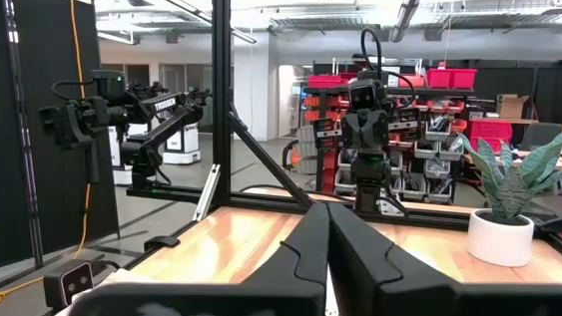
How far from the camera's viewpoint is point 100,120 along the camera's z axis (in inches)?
26.37

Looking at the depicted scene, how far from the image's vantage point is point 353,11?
538.9 cm

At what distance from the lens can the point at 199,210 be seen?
769mm

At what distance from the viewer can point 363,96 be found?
590 millimetres

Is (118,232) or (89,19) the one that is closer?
(89,19)

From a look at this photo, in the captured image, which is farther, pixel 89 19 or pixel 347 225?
pixel 89 19

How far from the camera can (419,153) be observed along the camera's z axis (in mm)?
2383

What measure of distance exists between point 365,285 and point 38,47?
2733mm

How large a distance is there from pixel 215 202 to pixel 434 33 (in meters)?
5.595

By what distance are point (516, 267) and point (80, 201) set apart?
271.6cm

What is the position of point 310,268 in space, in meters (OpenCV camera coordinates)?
(0.006, 0.021, 0.062)

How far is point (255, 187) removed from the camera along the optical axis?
0.974 meters

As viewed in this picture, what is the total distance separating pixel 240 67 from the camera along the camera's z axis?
5.840m

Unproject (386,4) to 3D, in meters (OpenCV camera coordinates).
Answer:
(1.722, -2.495, 5.164)

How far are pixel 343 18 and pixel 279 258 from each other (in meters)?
6.057

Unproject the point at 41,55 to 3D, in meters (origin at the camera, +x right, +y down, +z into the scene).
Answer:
(-1.571, -0.675, 2.175)

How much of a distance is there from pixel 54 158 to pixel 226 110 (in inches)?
81.22

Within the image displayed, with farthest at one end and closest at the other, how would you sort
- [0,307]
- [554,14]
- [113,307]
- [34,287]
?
[554,14], [34,287], [0,307], [113,307]

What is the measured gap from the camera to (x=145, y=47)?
5.601m

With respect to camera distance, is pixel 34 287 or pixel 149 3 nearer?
pixel 34 287

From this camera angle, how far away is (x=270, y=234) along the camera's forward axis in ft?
2.222

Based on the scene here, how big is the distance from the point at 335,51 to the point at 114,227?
175.59 inches

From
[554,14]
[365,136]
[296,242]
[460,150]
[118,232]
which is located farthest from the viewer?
[554,14]
